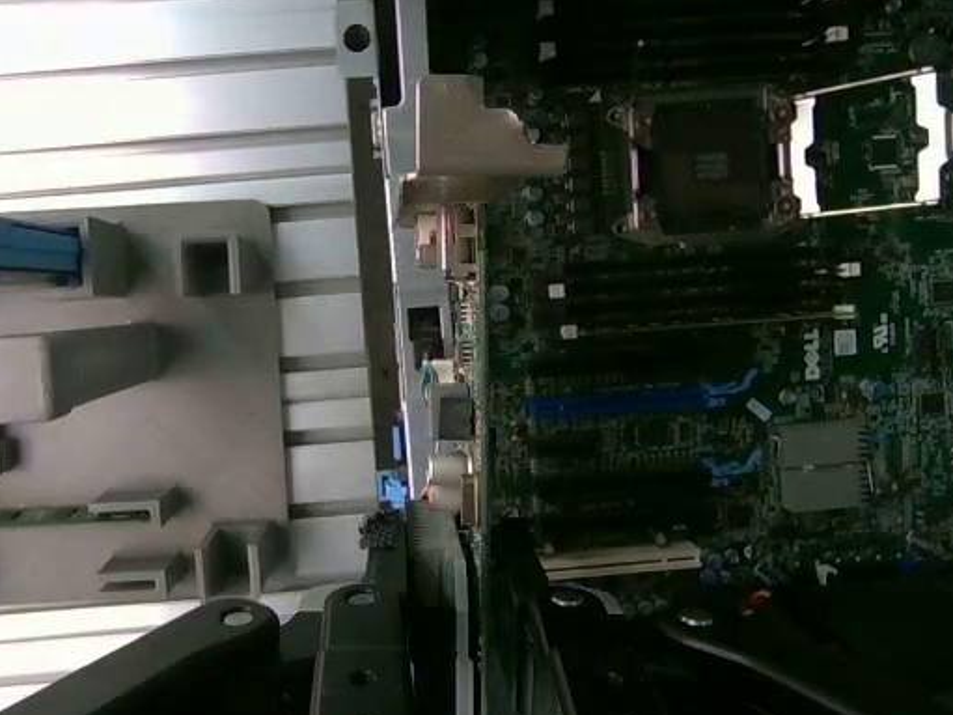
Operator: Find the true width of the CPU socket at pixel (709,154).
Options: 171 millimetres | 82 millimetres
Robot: 82 millimetres
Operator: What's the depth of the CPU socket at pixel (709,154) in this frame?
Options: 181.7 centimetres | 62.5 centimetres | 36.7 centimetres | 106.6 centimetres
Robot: 36.7 centimetres
